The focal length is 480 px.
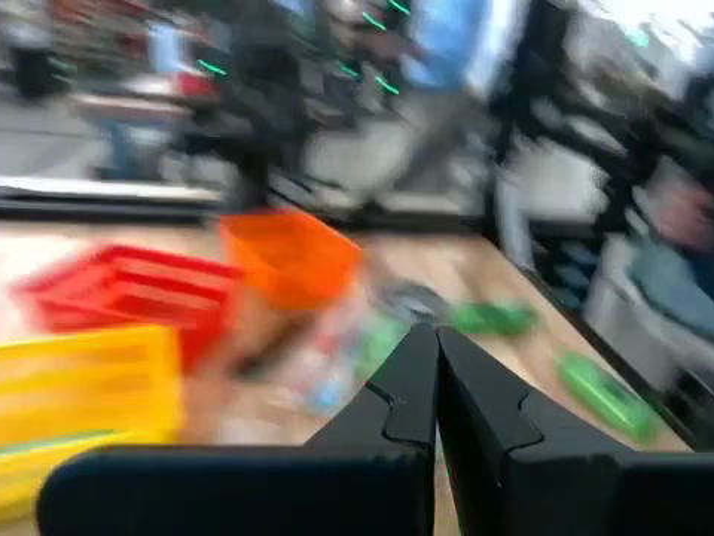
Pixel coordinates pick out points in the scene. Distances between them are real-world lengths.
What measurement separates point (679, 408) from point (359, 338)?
287 millimetres

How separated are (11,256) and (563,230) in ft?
2.564

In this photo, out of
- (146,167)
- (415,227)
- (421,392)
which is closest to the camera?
(421,392)

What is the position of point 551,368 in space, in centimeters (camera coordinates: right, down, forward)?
(19.3, 10.0, 46.4)

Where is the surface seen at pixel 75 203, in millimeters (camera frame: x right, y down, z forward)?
(-394, -91, 700)

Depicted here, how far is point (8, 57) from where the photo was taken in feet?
14.172

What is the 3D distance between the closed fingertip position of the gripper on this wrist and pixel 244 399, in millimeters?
314

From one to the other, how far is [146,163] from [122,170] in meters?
0.185

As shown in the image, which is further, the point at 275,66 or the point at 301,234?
the point at 301,234

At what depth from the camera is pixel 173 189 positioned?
2.621ft

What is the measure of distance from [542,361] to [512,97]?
0.406m

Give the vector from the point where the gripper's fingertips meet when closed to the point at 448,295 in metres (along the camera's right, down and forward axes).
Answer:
(0.095, 0.014, 0.478)

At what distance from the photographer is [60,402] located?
0.361 m

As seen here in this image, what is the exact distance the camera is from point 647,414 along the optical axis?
375 millimetres

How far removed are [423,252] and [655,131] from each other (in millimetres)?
418

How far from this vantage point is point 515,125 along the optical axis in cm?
70.5

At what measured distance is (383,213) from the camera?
782 mm

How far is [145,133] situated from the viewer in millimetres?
1719

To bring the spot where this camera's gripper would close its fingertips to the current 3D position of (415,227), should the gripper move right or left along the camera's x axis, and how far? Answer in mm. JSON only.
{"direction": "right", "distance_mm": 76}

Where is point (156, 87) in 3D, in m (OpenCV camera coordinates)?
(-0.774, -0.702, 1.923)

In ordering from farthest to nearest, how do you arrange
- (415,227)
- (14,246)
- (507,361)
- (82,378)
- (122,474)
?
(415,227), (14,246), (507,361), (82,378), (122,474)

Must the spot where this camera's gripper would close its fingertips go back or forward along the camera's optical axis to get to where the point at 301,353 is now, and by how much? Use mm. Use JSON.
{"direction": "forward", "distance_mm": 342}

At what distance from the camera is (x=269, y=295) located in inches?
20.44

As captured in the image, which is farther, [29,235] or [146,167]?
[146,167]

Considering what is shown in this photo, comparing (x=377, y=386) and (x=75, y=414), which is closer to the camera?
(x=377, y=386)

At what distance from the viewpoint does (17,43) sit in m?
4.287
